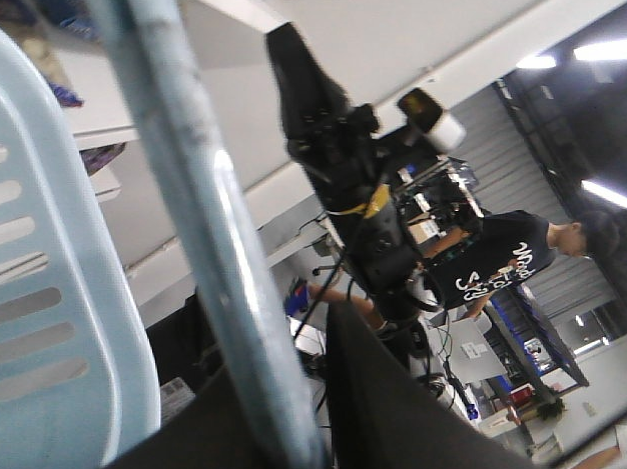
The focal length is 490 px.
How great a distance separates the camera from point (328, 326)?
0.338 feet

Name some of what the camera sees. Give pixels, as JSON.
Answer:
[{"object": "person", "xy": [496, 266]}]

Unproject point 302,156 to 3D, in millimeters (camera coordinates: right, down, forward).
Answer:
(-8, -59, 369)

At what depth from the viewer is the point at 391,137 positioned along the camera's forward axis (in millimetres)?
379

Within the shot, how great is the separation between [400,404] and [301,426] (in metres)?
0.015

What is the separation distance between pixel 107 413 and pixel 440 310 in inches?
13.60

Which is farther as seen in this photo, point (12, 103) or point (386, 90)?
point (386, 90)

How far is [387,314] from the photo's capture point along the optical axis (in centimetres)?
49.4

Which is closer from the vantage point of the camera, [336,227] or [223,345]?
[223,345]

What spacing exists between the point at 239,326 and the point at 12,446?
9.46 inches

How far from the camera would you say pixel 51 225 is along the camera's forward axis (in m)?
0.233

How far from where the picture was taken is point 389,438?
66 mm

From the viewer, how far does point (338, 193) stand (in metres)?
0.388

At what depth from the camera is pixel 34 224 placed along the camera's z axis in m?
0.230

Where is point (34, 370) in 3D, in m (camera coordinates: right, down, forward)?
(-0.140, 0.068, 0.249)

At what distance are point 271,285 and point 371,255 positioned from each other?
14.23 inches

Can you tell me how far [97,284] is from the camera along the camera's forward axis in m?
0.246
